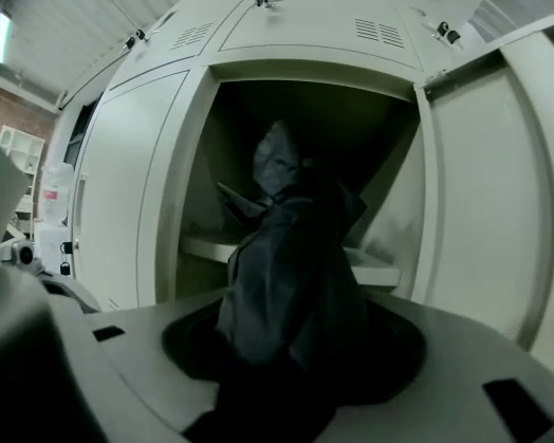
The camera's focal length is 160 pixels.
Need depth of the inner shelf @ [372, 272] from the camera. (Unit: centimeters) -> 15.8 centimeters.
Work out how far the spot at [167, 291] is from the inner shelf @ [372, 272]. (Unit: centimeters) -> 23.0 centimeters.
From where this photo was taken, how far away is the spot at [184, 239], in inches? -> 7.6 inches.
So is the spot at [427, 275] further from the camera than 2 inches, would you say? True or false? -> True.
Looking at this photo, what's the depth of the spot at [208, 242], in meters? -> 0.192 meters.
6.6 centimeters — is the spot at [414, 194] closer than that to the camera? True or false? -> False.
